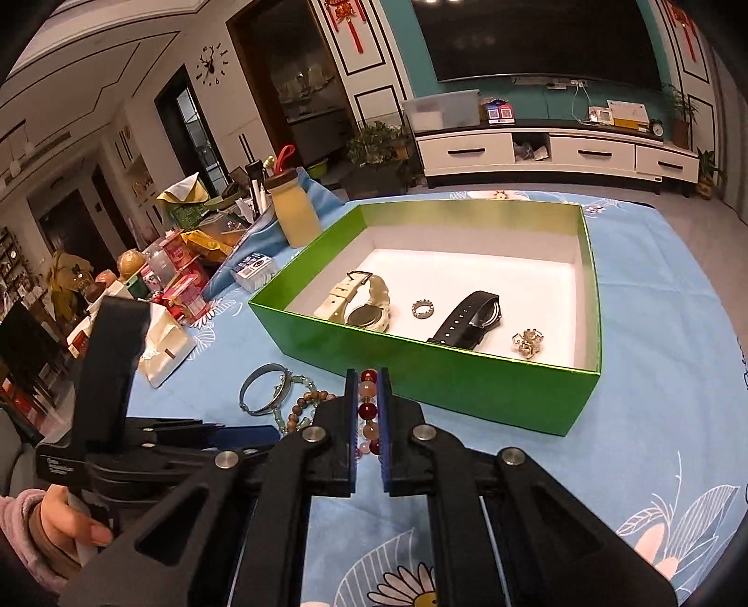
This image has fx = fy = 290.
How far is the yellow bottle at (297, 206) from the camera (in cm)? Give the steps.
Actual size ≈ 6.4 cm
Endpoints: (276, 216), (310, 201)
Size in pixels = √((310 − 276)² + (216 − 201)²) = 37 px
Distance from the camera = focal length × actual size / size in pixels = 290 × 6.4 / 37 = 50.2 cm
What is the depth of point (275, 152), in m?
2.386
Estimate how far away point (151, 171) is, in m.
2.625
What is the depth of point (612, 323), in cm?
18.9
